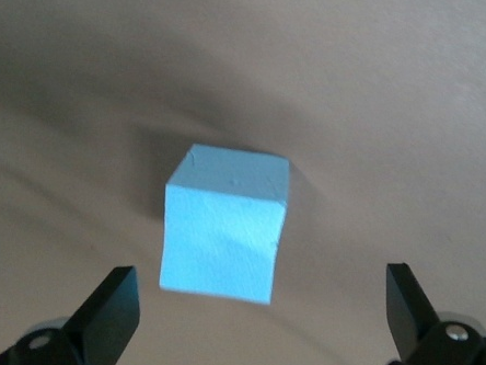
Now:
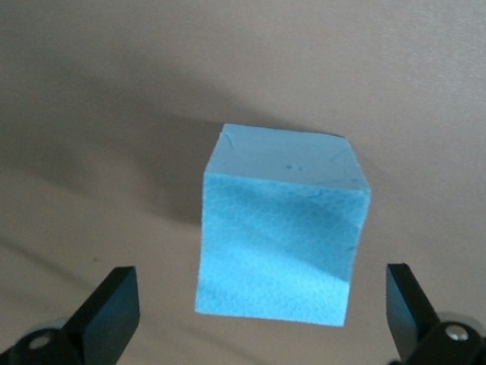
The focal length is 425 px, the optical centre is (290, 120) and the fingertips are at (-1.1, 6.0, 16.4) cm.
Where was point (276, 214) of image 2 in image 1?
[219, 218]
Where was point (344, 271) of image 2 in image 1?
[268, 261]
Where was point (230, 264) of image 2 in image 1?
[185, 254]
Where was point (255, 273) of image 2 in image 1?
[204, 260]
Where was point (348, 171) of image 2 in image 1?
[276, 187]
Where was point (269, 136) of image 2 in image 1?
[225, 156]
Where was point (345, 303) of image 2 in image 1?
[270, 284]
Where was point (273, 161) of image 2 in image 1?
[221, 177]
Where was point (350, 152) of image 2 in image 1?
[286, 172]
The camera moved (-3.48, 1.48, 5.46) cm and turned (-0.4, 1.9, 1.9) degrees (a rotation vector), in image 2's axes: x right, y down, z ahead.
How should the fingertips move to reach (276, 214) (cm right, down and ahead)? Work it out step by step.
Match in image 1: (219, 218)
Lens distortion: small
Corrected for the turn = (219, 218) rotated by (0.4, -1.9, -1.9) degrees = (208, 218)
Parallax in x = 208 - 276 = -68 px
Pixels from centre = 208 - 290 = -82 px
Depth = (focal length * move right - pixels from centre * move ahead) / parallax = (425 * (-3.48) - (-82) * 5.46) / (-68) = (-1479 - (-447.72)) / (-68) = -1031.28 / (-68) = 15.2 cm
Right of the camera = (x - centre x) * depth / focal length = (276 - 290) * 15.2 / 425 = -0.5 cm
Down from the camera = (y - centre y) * depth / focal length = (214 - 120) * 15.2 / 425 = 3.4 cm
Offset = (right, down, depth) - fingertips = (-0.5, 3.4, 15.2) - (-1.1, 6.0, 16.4) = (0.6, -2.6, -1.2) cm
Between the fingers? no
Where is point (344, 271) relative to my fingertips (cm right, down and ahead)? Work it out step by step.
Match in image 1: (268, 261)
Lens distortion: small
Corrected for the turn = (268, 261) rotated by (0.4, -1.9, -1.9) degrees = (259, 259)
Parallax in x = 259 - 344 = -85 px
Pixels from centre = 259 - 290 = -31 px
Depth = (focal length * move right - pixels from centre * move ahead) / parallax = (425 * (-3.48) - (-31) * 5.46) / (-85) = (-1479 - (-169.26)) / (-85) = -1309.74 / (-85) = 15.4 cm
Right of the camera = (x - centre x) * depth / focal length = (344 - 290) * 15.4 / 425 = 2.0 cm
Down from the camera = (y - centre y) * depth / focal length = (271 - 120) * 15.4 / 425 = 5.5 cm
Offset = (right, down, depth) - fingertips = (2.0, 5.5, 15.4) - (-1.1, 6.0, 16.4) = (3.1, -0.5, -1.0) cm
Between the fingers? maybe
